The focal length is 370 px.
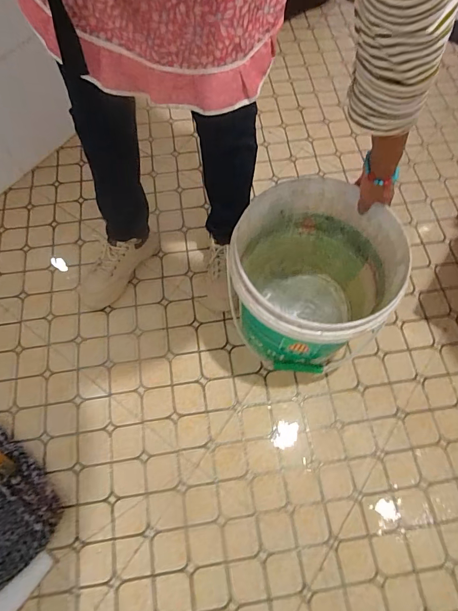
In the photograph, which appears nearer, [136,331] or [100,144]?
[100,144]

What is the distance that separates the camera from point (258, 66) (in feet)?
1.791

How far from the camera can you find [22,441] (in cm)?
79.0

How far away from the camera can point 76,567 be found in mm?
709

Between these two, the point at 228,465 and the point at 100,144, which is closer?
the point at 100,144

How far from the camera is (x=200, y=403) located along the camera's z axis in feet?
2.733

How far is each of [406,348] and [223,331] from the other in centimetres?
44.8

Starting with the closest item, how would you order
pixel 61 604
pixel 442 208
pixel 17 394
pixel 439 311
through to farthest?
pixel 61 604
pixel 17 394
pixel 439 311
pixel 442 208

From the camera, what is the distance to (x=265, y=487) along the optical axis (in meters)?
0.763

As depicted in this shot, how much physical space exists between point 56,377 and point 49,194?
1.787 ft

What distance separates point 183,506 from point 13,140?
1.015m

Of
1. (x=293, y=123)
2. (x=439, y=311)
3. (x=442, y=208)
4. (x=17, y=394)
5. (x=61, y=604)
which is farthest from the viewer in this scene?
(x=293, y=123)

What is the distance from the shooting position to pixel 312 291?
888 mm

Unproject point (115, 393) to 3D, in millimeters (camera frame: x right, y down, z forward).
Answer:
(-257, 199, 836)

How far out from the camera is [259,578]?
2.296ft

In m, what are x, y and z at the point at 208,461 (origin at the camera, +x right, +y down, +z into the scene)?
(-0.043, 0.329, 0.783)

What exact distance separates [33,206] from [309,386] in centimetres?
90.3

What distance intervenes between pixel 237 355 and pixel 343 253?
0.331 meters

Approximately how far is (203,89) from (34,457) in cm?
77.0

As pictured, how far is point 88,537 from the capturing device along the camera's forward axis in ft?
2.391

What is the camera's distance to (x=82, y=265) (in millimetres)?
980

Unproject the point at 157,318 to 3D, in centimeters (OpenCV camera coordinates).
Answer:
(-17.7, 3.3, 91.4)

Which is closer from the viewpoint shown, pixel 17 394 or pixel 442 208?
pixel 17 394
